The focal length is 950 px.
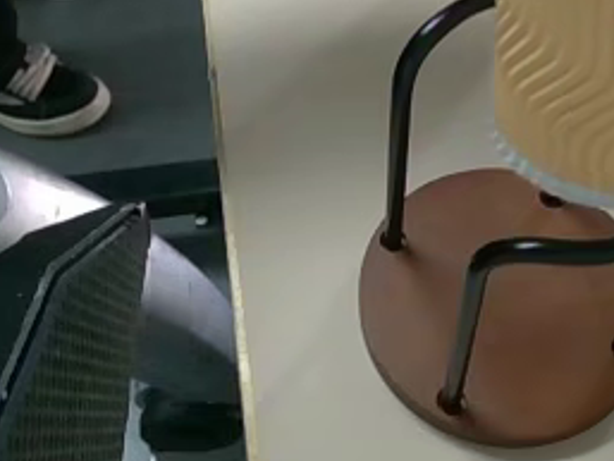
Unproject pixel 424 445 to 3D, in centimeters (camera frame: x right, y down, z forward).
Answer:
(3.9, 7.0, 31.7)

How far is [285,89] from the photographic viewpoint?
38.8 cm

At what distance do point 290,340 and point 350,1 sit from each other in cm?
15.9

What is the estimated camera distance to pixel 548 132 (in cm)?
22.0

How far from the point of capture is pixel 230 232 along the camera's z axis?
1.178 feet

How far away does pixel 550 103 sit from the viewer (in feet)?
0.698

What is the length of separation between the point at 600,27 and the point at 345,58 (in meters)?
0.212

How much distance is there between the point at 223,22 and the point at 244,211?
9.6 cm

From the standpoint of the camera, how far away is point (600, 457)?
0.310 meters

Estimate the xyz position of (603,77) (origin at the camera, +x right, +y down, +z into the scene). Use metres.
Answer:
(0.064, -0.033, 0.199)

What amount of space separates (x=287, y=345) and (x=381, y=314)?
0.034 m

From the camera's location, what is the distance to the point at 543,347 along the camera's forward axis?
0.326 m

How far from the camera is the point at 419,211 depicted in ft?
1.157

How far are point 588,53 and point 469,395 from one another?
0.154 meters

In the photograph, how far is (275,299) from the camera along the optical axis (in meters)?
0.345

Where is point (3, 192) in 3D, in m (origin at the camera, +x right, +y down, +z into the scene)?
(-0.160, -0.021, 0.504)

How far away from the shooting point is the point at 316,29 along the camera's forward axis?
1.322ft

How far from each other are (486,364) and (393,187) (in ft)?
0.229
